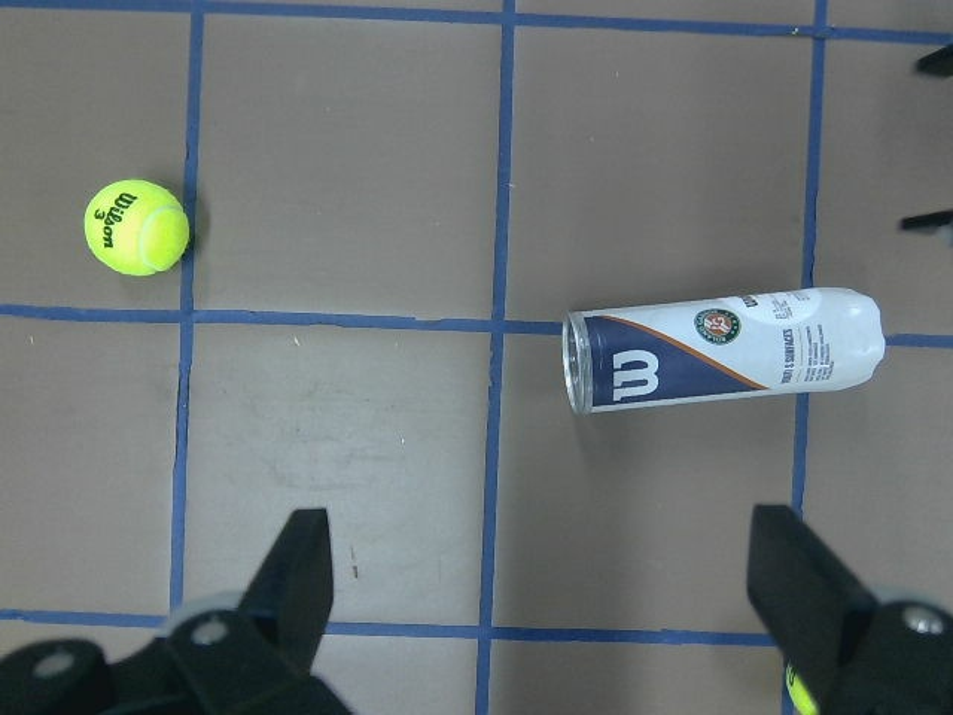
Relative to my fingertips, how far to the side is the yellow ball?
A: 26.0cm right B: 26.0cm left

B

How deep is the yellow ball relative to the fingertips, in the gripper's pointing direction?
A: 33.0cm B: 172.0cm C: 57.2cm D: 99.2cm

A

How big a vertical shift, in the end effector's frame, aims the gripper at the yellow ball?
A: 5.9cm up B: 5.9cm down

A

